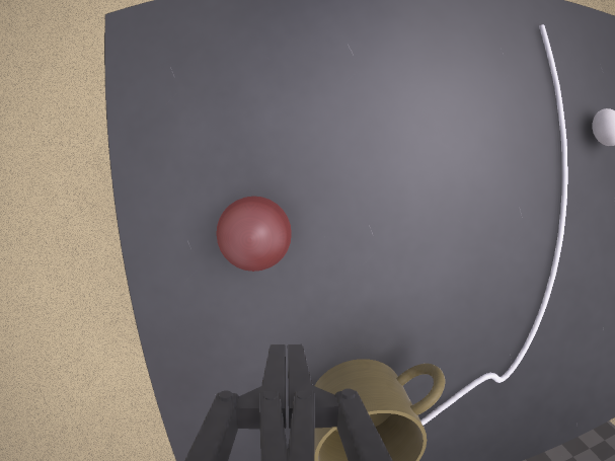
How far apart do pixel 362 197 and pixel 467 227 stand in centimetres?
10.4

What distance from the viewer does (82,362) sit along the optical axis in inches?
45.61

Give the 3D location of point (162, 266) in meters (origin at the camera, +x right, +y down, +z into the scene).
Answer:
(-0.128, 0.033, 0.296)

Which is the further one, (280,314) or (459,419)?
(459,419)

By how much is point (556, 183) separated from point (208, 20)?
0.368 metres

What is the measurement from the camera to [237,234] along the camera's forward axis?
239mm

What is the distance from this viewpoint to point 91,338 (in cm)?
114.5

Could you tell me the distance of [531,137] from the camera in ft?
0.964

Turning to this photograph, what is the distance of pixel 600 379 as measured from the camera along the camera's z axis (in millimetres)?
344

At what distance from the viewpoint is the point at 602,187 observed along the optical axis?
305 millimetres

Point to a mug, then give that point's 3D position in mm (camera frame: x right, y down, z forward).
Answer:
[379, 399], at (57, 129, 250)

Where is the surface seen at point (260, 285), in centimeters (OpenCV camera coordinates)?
(-4.0, 4.7, 30.2)

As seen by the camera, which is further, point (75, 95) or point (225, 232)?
point (75, 95)

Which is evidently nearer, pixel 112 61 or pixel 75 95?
pixel 112 61

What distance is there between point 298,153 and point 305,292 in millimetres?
118

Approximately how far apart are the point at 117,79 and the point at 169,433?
1.191 feet

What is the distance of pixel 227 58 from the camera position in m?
0.272

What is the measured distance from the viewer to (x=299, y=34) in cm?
27.2

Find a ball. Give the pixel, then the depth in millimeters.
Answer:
(253,233), 238 millimeters
